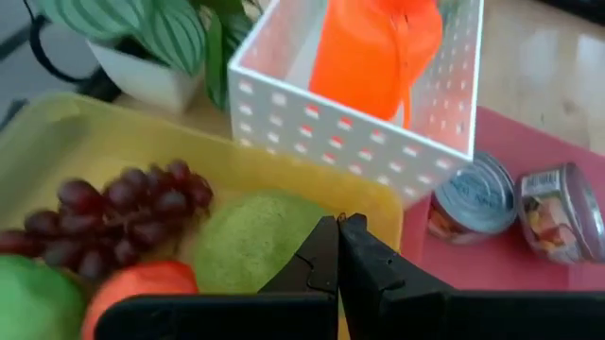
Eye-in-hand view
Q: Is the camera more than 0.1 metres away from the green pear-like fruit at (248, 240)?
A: yes
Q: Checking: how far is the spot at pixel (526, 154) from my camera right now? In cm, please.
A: ~27.8 centimetres
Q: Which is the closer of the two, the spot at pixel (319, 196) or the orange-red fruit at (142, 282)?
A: the orange-red fruit at (142, 282)
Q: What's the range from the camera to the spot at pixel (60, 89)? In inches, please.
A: ~10.5 inches
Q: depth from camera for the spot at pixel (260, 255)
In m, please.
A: ~0.181 metres
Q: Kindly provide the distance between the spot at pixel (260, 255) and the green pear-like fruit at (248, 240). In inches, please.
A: ~0.5 inches
